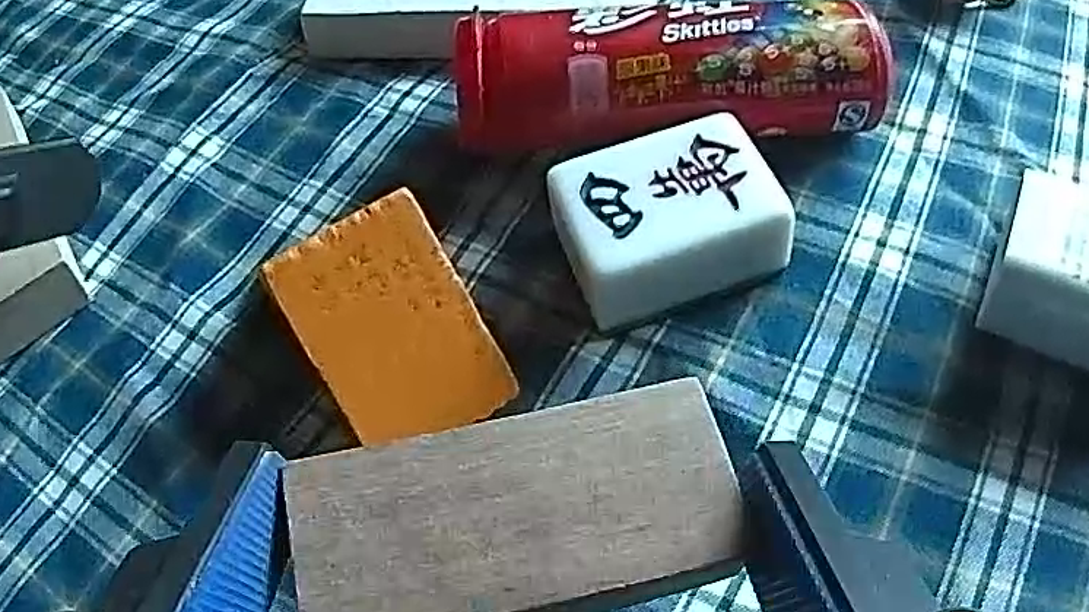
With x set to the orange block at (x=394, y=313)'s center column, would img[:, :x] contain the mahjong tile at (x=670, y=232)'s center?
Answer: no
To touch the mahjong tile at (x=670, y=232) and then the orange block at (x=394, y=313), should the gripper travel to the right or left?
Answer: left
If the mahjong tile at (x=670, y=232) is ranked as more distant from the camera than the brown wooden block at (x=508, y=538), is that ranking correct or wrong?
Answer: correct
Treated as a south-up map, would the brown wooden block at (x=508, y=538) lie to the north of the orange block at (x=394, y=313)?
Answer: yes
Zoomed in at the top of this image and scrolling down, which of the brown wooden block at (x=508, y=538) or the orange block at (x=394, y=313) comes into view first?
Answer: the orange block
